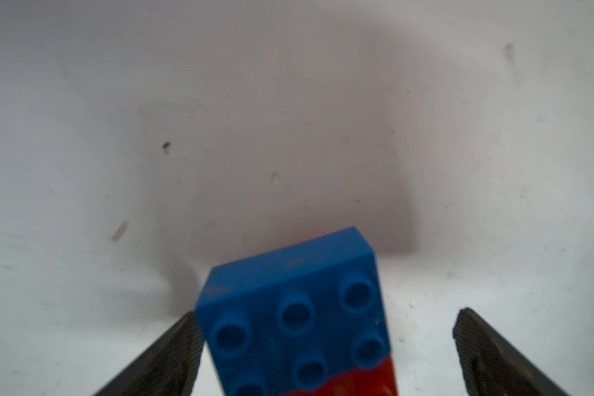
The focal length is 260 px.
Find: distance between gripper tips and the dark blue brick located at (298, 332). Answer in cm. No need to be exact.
Roughly 3cm.
